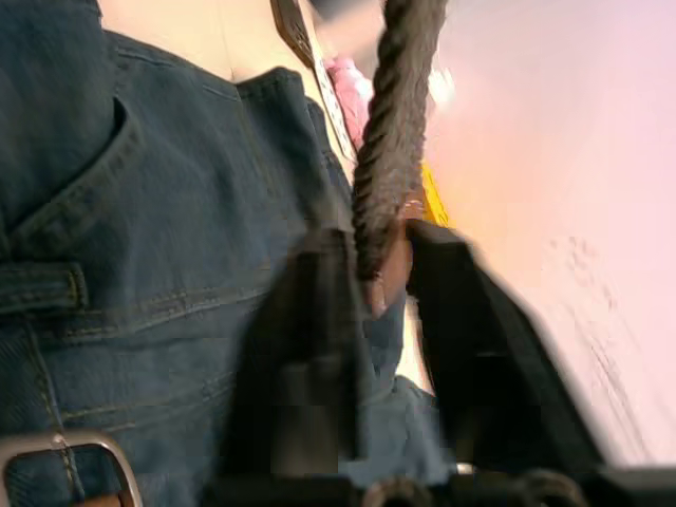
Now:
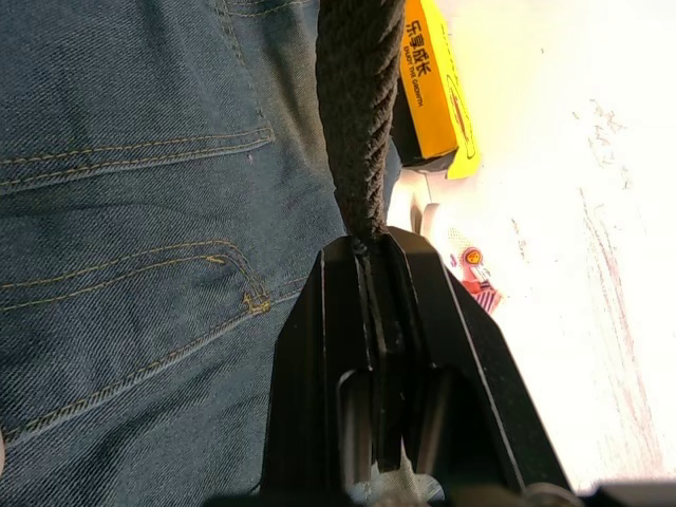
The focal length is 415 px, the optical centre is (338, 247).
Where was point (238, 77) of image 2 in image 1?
[280, 229]
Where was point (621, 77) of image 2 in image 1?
[585, 213]
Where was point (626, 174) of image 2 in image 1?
[609, 294]
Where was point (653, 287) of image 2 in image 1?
[660, 402]
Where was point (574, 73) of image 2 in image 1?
[545, 211]
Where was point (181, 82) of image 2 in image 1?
[243, 236]
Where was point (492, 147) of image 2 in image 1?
hidden
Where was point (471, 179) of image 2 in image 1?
hidden
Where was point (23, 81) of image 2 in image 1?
[148, 243]
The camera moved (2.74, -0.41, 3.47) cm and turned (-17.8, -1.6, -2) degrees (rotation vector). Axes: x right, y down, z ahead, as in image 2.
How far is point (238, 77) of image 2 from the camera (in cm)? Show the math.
Same point in image 1: (280, 229)
Lens distortion: small
With the camera's turn undone = (280, 229) rotated by (17.8, 1.6, 2) degrees = (292, 92)
Shift in x = 292 − 238 = 54 px
Pixels from centre = 292 − 338 = -46 px
Depth = (focal length × move right − pixels from centre × move ahead) ÷ shift = (415 × 2.74 − (-46) × 3.47) ÷ 54 = (1137.1 − (-159.62)) ÷ 54 = 1296.72 ÷ 54 = 24.0 cm
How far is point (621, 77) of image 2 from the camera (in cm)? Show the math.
Same point in image 1: (585, 213)
Lens distortion: small
With the camera's turn undone = (585, 213) rotated by (17.8, 1.6, 2) degrees = (624, 83)
Shift in y = 83 − 77 = 6 px, too small to triangulate
Estimated depth ≈ 47.7 cm
